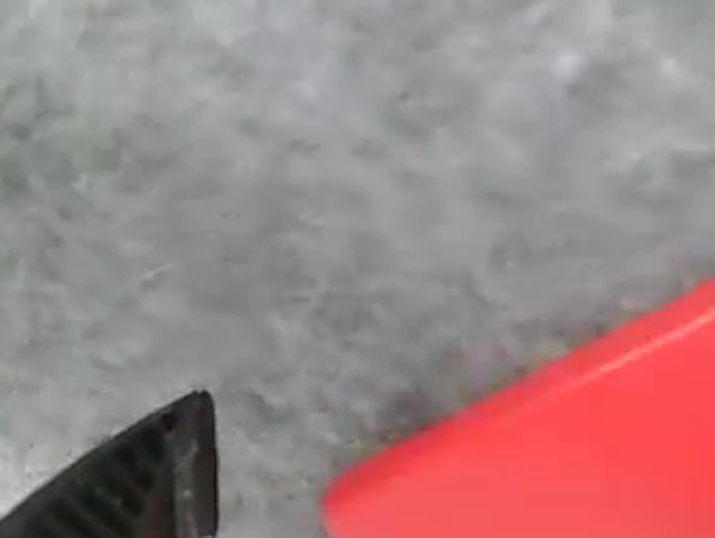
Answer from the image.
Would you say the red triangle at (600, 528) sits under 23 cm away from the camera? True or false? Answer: true
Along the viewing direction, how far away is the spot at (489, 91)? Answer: 10.6 cm from the camera.
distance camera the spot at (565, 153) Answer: Depth: 10.7 cm.
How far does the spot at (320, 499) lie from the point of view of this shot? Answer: Estimated at 12.7 cm.
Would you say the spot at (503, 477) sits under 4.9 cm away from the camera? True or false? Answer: false
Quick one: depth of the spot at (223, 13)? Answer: Depth: 10.8 cm.
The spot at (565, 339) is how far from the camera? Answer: Its depth is about 11.5 cm.
